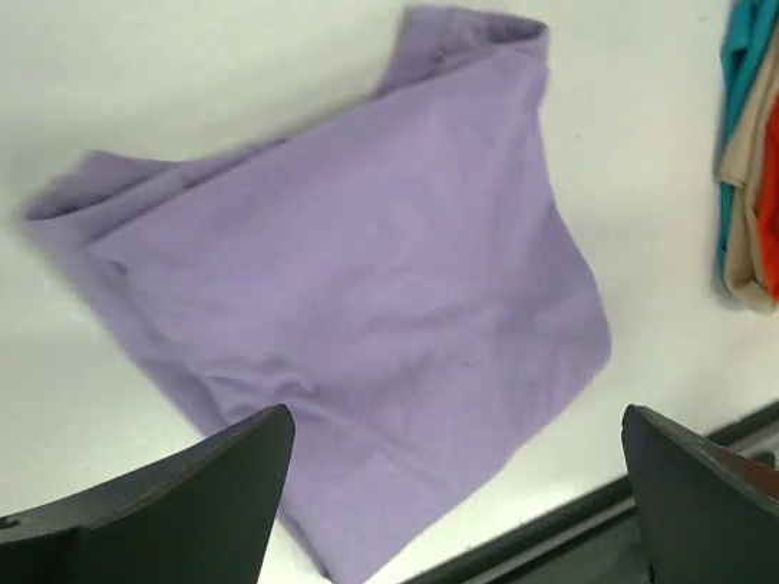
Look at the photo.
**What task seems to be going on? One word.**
Folding

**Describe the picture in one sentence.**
A wrinkled purple cloth, partly folded over, lies on a white surface between two dark gripper fingers, with teal, beige and orange-red fabrics at the right edge.

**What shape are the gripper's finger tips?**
Rounded and tapered

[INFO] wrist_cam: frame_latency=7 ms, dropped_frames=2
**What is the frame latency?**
7 ms

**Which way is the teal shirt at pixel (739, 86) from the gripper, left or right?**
right

